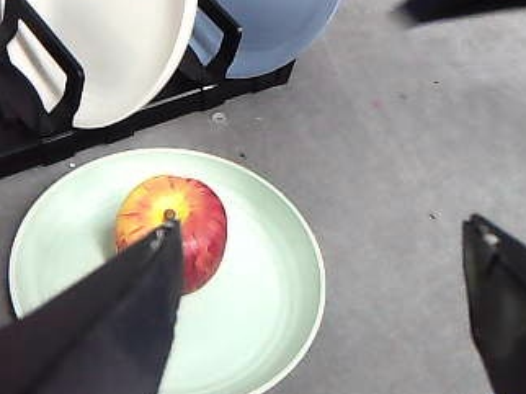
Answer false or true: in the wrist camera view, the gripper is to the right of the apple.
Answer:
true
Turning the camera which way, right or left, would succeed in moving the apple toward the centre of the frame?
Answer:
left
